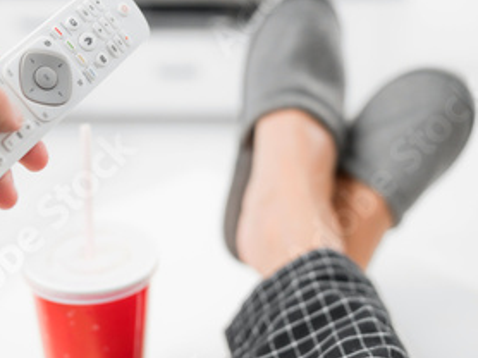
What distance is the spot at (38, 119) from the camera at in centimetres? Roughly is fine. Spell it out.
Fifty-three centimetres.
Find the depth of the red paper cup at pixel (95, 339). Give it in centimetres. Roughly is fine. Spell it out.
Sixty centimetres.
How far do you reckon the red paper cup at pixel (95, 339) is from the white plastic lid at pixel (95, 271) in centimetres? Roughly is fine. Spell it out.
Five centimetres.
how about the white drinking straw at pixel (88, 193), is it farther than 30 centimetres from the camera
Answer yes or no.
Yes.
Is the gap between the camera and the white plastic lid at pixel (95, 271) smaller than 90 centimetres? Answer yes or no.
Yes.
